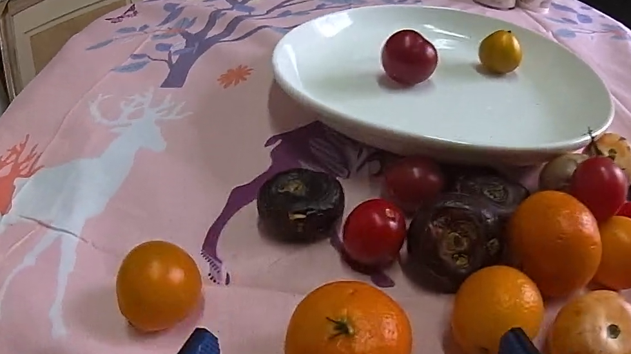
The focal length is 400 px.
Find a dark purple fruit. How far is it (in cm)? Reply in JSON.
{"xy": [300, 204], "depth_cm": 18.0}
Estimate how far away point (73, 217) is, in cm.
19.7
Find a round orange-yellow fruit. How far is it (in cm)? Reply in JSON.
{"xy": [497, 300], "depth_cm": 13.5}
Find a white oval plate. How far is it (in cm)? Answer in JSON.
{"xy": [465, 114], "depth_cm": 26.0}
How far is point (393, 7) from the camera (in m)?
0.35
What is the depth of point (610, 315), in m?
0.13
